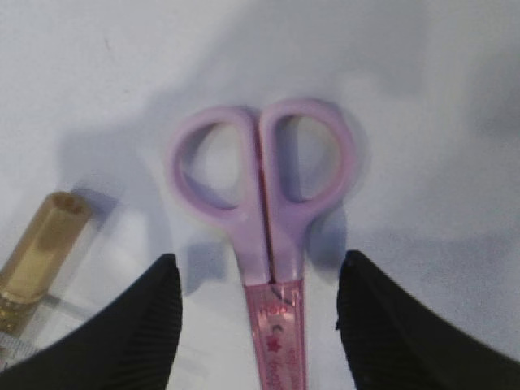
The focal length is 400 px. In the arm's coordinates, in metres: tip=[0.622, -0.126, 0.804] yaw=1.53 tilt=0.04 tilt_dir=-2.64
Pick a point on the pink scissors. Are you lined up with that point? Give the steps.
Pink scissors: at (272, 244)
Spot straight below the gripper: (257, 263)
Offset right in the image ≈ 0.004 m
Offset up in the image ≈ 0.006 m
Image right, in the arm's axes = (cos(yaw), sin(yaw)) = (cos(1.53), sin(1.53)) = (0.041, 0.999)
Image up, in the arm's axes = (-sin(yaw), cos(yaw)) = (-0.999, 0.041)
Move = offset right · image right + offset up · image up = 0.004 · (0.041, 0.999) + 0.006 · (-0.999, 0.041) = (-0.006, 0.004) m
Target = tip + move = (0.622, -0.126) + (-0.006, 0.004) = (0.616, -0.122) m
Length of the move = √((-0.006)² + 0.004²) = 0.007 m
Lined up (within 0.02 m)? 0.007 < 0.02, so yes
